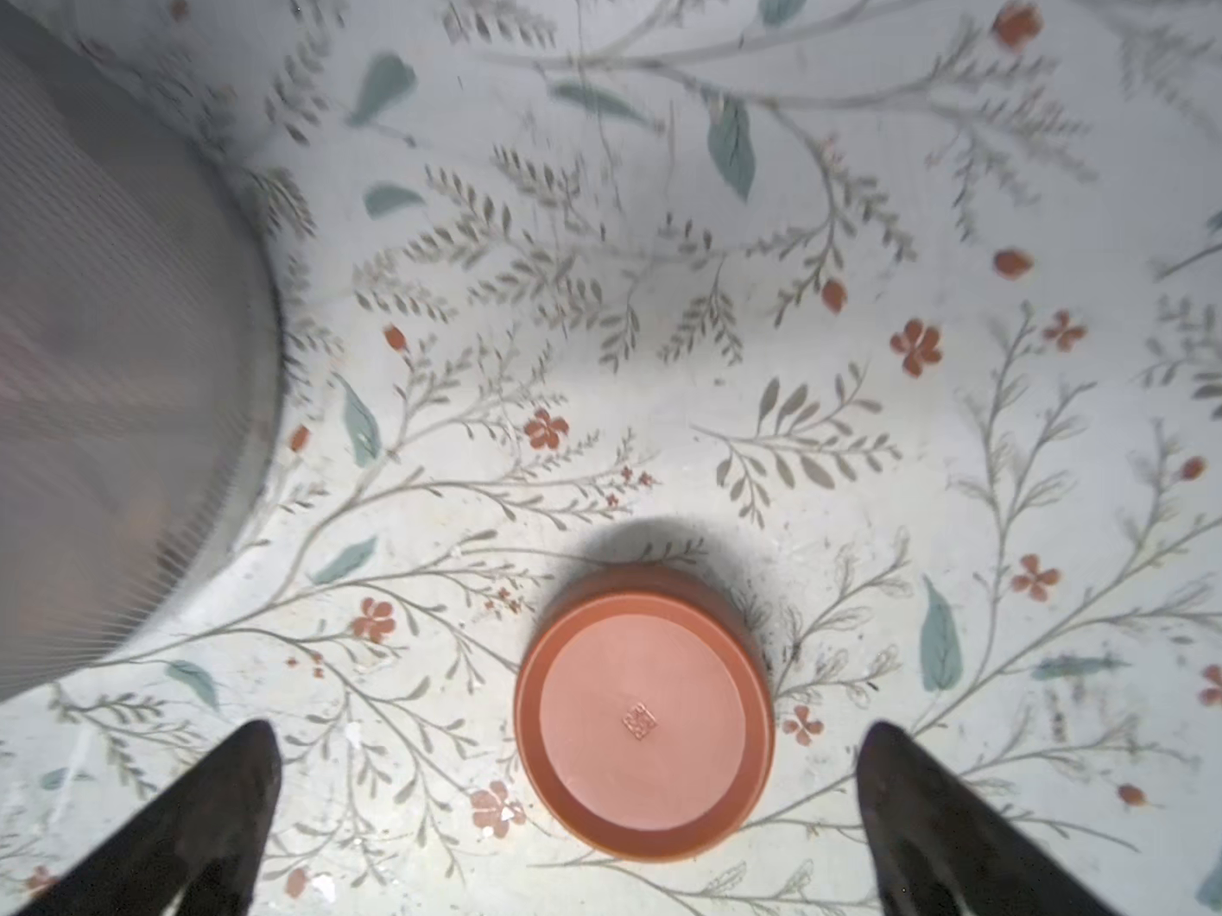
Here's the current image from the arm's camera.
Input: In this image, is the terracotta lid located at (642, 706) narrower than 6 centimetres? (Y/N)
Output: N
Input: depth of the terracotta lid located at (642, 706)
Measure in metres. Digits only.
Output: 0.187
